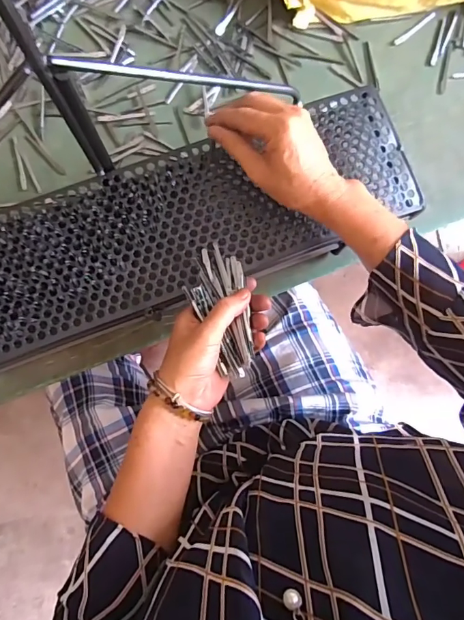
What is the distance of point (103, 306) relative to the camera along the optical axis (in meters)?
0.40

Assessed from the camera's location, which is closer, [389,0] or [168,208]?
[168,208]

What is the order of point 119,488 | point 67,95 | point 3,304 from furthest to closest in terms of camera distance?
point 3,304, point 119,488, point 67,95

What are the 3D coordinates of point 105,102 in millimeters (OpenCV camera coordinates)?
(-152, -248, 494)

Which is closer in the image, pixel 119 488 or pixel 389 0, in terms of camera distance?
pixel 119 488

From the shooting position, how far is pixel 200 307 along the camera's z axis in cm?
38.1

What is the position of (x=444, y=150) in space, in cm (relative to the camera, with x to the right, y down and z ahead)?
(26.0, -19.5, 51.6)

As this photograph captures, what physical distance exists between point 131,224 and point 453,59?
0.46m

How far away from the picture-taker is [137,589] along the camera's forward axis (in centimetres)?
32.0

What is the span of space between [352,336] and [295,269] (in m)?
0.67

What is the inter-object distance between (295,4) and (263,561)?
1.843 feet

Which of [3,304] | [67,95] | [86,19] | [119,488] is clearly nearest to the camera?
[67,95]

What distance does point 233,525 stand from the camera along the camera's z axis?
291mm

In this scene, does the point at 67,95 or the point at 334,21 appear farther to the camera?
the point at 334,21

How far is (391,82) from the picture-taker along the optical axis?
523 mm

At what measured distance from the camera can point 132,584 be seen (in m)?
0.32

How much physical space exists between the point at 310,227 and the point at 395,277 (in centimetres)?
10.3

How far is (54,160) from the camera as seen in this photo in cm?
49.0

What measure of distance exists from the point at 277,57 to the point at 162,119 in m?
0.16

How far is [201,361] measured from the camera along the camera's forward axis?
13.78 inches

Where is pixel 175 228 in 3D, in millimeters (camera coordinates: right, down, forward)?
(-56, -81, 412)

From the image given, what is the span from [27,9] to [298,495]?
617 millimetres

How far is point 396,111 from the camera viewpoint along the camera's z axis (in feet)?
1.70
